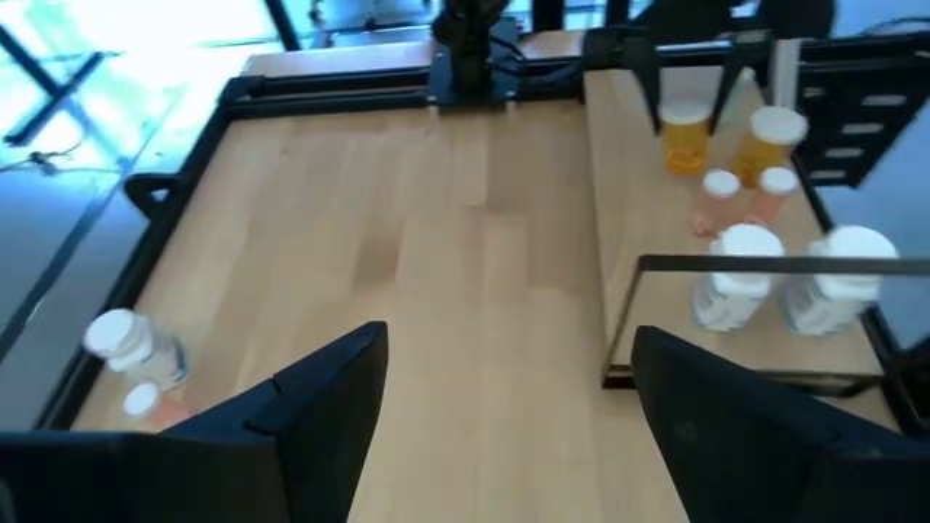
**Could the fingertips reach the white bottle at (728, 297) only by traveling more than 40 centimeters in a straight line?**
Nope

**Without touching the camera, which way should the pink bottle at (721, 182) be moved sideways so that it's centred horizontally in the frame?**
left

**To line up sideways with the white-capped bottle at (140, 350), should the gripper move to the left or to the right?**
left

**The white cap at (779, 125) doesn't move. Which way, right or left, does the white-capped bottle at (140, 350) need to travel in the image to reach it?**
right

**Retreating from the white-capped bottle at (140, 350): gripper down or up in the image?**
up

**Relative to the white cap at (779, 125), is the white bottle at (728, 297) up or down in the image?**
down

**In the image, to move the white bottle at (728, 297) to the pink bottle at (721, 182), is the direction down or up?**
up

